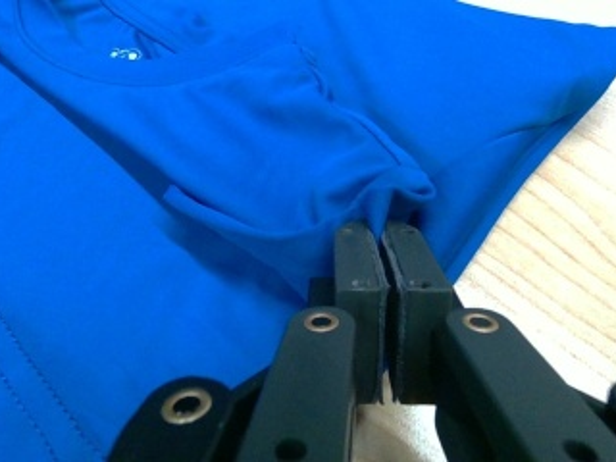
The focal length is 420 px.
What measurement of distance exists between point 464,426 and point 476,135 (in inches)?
3.62

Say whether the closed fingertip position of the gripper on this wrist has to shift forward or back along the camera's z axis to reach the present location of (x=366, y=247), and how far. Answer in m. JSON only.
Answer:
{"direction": "back", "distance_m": 0.022}

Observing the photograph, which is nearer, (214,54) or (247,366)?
(247,366)

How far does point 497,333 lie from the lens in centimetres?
6.4

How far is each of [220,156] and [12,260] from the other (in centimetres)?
6.2

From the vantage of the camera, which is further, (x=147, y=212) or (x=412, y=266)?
(x=147, y=212)

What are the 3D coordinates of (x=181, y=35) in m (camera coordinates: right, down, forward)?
(-0.052, -0.082, 0.179)

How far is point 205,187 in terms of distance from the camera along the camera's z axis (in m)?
0.12

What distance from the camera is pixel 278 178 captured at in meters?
0.12

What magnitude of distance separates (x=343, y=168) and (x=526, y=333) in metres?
0.07

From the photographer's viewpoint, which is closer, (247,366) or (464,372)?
(464,372)

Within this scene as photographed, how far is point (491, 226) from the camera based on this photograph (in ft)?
0.36

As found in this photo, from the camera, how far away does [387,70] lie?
154 mm

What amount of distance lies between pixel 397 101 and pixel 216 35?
8.4 cm

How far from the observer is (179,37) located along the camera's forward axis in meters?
0.18

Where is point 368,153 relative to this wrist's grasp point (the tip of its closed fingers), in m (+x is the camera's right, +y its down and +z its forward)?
(0.002, -0.030, 0.012)

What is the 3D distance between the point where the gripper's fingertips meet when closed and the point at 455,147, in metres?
0.04

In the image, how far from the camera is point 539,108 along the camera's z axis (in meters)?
0.13

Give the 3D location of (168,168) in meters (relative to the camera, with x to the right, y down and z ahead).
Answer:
(-0.043, -0.019, 0.132)

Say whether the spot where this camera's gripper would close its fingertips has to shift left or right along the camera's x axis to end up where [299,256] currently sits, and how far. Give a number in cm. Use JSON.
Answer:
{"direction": "left", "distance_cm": 1.8}

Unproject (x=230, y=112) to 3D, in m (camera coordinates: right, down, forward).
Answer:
(-0.027, -0.041, 0.148)

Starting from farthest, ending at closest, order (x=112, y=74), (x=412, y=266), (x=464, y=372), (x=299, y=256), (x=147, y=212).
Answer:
(x=112, y=74), (x=147, y=212), (x=299, y=256), (x=412, y=266), (x=464, y=372)

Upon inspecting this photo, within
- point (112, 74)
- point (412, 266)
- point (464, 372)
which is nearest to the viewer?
point (464, 372)

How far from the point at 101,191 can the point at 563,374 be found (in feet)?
0.46

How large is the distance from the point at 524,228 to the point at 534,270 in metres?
0.01

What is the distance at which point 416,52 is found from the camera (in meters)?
0.16

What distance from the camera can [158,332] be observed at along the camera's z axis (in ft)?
0.32
